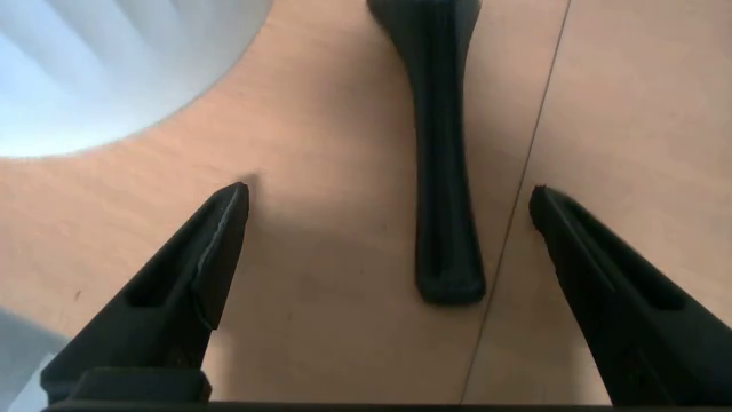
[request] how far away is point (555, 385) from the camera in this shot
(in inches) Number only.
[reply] 4.8
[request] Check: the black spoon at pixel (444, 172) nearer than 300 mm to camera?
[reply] yes
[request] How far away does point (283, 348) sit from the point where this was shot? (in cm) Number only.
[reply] 12.5
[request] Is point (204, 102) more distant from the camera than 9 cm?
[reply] yes
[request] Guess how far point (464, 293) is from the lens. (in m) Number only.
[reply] 0.124
